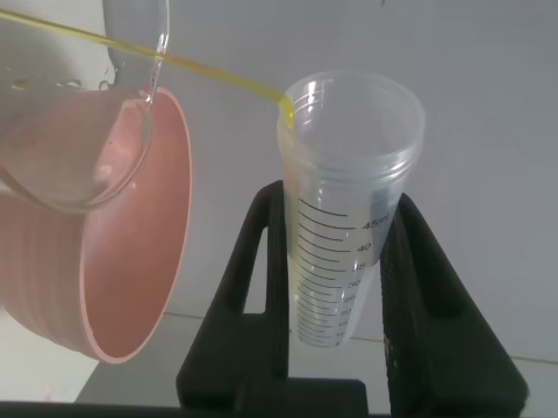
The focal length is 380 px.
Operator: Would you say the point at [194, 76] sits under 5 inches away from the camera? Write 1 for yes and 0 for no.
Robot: 0
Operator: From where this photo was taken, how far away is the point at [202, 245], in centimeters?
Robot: 36.5 centimeters, roughly.
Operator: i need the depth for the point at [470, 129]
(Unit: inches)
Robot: Estimated at 11.5 inches.
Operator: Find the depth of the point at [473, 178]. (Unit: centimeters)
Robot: It's roughly 31.2 centimeters from the lens.
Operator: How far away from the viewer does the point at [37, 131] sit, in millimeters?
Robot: I'd say 166 millimeters.
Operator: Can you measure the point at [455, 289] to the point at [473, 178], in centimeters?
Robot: approx 26.8 centimeters
